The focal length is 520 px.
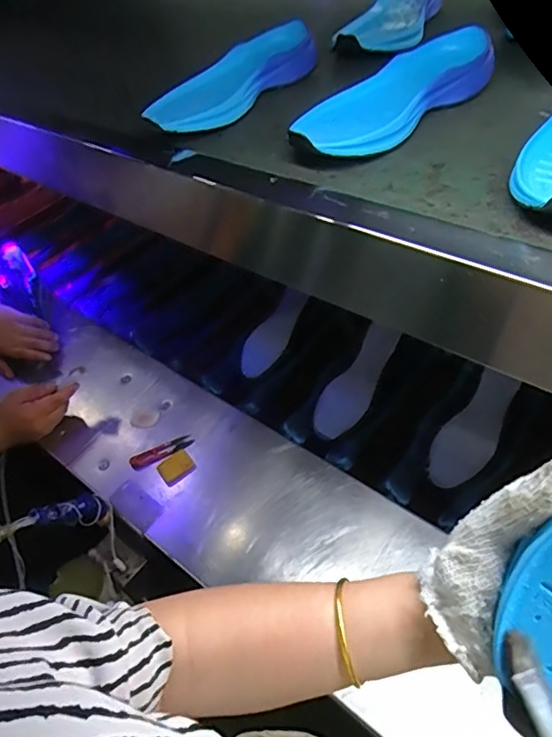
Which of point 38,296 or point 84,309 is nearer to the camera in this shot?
point 38,296

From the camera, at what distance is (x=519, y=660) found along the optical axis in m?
0.27

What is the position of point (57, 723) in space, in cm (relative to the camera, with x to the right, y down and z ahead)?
(-8.1, 13.1, 19.3)

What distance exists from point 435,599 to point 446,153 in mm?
403

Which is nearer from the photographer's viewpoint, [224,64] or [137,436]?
[224,64]

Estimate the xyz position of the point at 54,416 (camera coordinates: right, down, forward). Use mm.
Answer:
(-366, 79, 864)

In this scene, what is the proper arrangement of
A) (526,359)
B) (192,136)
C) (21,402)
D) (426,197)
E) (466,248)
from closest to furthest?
(466,248) → (426,197) → (192,136) → (526,359) → (21,402)

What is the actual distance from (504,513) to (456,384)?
59.9 centimetres

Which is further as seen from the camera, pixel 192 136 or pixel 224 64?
pixel 224 64

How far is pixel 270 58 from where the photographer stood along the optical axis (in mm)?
640

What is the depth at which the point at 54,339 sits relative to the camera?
104.9cm

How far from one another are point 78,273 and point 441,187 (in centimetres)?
107.6

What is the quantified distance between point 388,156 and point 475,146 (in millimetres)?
84

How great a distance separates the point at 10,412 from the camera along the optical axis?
84.9cm

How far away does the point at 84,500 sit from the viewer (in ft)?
2.33

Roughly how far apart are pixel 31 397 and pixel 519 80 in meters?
0.82

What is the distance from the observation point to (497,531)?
0.895 ft

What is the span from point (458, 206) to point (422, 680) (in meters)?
0.61

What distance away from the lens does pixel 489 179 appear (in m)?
0.46

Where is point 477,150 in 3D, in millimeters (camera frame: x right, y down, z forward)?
(194, -209, 501)

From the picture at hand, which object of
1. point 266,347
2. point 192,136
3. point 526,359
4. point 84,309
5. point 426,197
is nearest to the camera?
point 426,197

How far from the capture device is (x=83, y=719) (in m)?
0.20

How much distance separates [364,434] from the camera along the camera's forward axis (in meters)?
0.85
